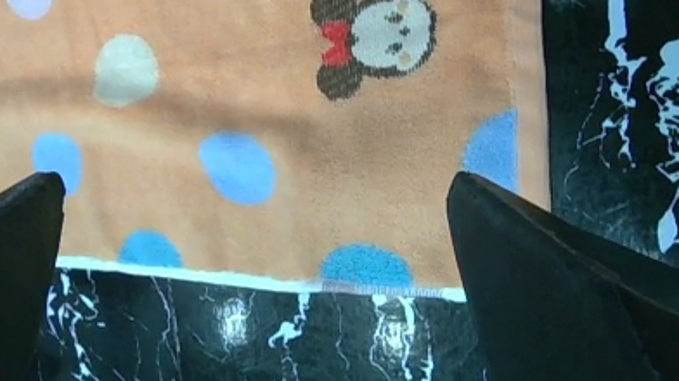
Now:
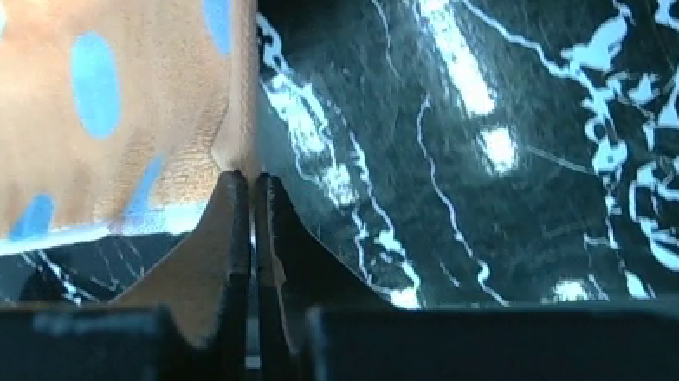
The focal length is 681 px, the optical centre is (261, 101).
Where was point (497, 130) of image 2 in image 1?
out of view
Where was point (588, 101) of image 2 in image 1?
out of view
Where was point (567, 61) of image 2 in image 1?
hidden
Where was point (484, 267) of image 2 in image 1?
out of view
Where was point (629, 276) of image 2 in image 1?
out of view
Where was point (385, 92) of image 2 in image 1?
[472, 328]
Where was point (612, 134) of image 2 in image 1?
out of view
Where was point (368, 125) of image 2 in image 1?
[447, 345]
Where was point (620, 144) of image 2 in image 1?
out of view
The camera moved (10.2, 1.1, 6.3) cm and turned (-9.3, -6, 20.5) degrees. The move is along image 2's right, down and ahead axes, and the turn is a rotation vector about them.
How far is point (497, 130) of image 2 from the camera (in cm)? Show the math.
In image 1: out of view, so can't triangulate
Depth by eye: about 21.7 cm
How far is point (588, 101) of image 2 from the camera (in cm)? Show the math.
In image 1: out of view, so can't triangulate
Depth by eye: about 19.8 cm
